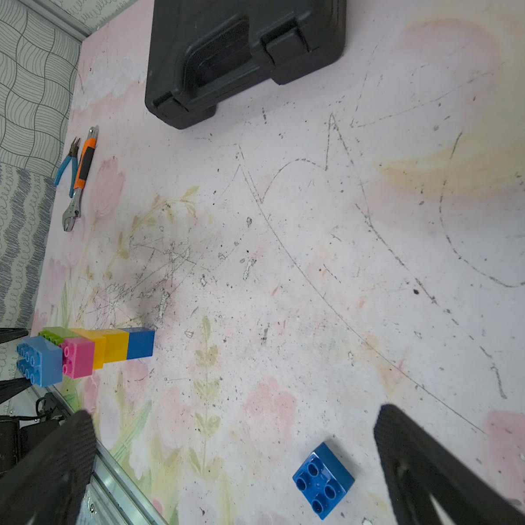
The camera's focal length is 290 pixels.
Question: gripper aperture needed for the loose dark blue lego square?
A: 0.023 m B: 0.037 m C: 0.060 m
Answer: B

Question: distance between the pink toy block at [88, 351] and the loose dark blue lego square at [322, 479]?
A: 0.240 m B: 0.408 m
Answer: A

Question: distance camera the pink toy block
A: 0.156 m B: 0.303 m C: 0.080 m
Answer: B

